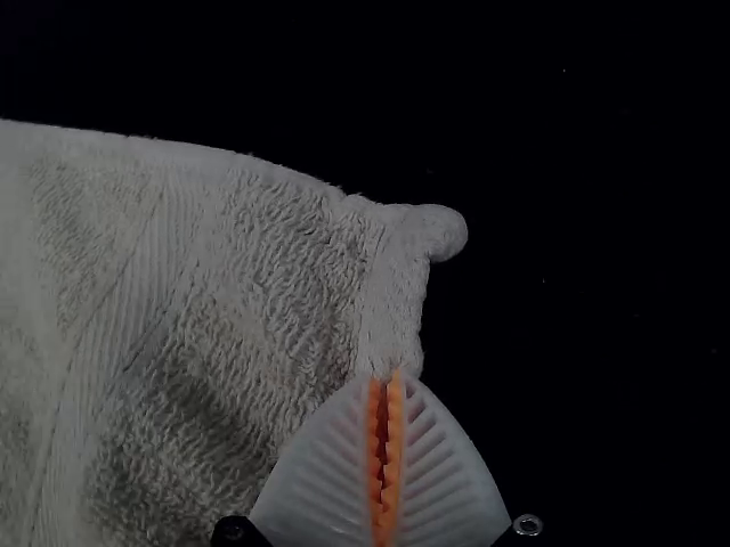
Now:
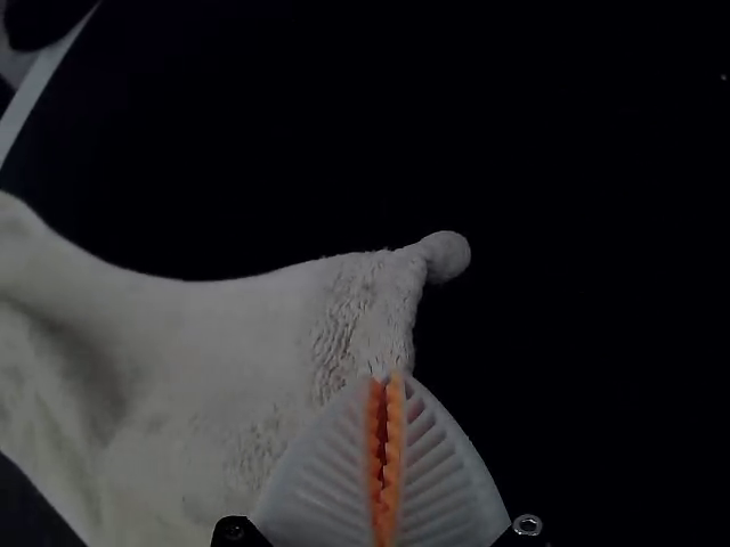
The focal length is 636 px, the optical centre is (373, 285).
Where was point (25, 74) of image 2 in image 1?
out of view
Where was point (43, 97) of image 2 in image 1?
out of view
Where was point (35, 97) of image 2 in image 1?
out of view
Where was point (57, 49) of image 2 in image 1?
out of view
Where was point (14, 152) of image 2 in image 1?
out of view
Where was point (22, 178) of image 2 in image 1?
out of view
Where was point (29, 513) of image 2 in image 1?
out of view
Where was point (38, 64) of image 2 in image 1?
out of view
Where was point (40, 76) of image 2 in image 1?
out of view
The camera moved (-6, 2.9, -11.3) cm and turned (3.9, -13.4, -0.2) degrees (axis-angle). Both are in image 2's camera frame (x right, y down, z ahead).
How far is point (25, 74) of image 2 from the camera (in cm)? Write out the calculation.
In image 1: out of view, so can't triangulate
Depth ≈ 83.3 cm
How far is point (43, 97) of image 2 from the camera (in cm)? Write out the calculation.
In image 1: out of view, so can't triangulate
Depth ≈ 64.8 cm
